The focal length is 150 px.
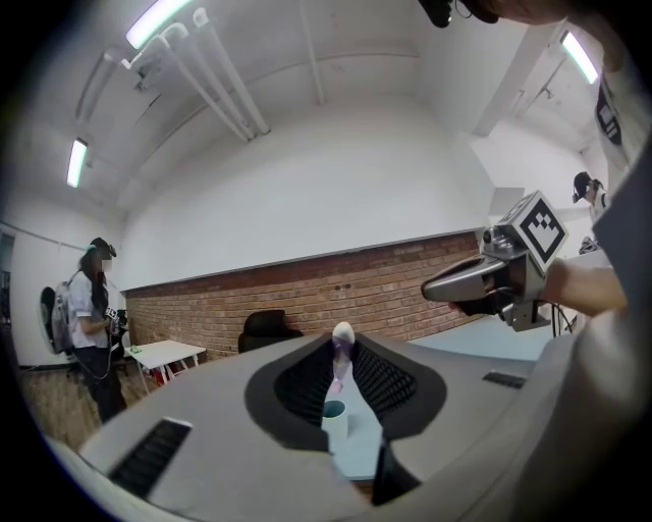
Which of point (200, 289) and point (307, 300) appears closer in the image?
point (307, 300)

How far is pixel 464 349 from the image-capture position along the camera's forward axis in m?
0.59

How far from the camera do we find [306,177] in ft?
3.30

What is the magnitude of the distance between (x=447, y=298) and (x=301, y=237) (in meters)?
0.88

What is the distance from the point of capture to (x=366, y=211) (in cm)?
90.8

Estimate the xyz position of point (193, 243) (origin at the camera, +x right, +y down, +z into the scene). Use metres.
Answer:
(-1.217, -0.140, 1.081)

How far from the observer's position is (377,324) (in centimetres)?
91.6

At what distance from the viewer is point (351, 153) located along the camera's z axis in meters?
0.99

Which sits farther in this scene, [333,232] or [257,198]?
[257,198]

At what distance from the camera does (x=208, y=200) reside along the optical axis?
1130 mm

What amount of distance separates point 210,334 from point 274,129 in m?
1.96

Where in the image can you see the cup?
(332, 416)

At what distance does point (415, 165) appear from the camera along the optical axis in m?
0.91

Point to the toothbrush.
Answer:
[339, 357]

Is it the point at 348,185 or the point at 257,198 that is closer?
the point at 348,185

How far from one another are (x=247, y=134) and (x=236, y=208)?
787 millimetres

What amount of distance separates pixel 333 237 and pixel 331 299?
1.322 ft

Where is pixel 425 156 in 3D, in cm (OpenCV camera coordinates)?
(69.9, -76.5, 91.5)

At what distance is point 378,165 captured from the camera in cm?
94.7
